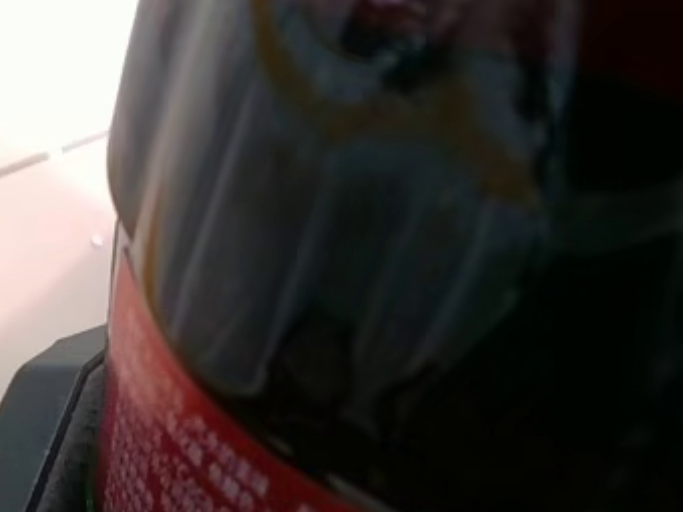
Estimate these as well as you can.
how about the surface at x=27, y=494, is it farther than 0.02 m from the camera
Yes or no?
Yes.
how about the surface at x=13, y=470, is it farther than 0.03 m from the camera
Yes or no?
Yes.
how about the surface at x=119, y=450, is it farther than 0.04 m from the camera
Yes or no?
Yes.
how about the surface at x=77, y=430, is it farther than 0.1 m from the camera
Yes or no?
No.
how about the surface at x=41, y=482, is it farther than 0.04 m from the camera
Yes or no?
Yes.
